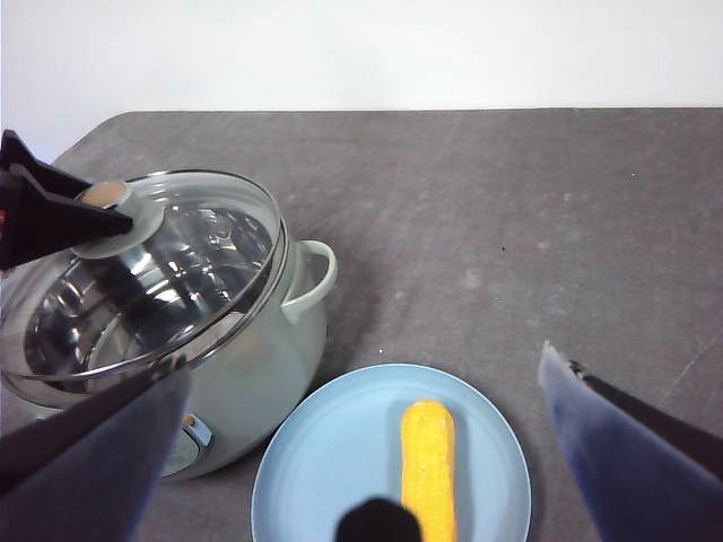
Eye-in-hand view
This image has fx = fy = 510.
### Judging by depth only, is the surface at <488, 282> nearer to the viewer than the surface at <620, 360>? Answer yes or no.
No

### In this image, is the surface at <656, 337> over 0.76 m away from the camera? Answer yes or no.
No

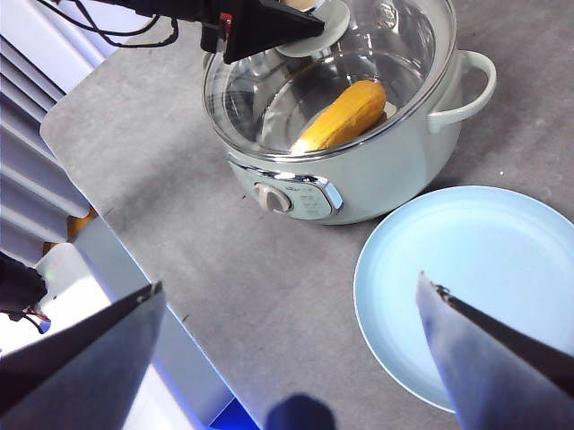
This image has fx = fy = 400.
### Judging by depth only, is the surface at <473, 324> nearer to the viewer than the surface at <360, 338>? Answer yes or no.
Yes

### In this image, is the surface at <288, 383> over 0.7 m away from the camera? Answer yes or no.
No

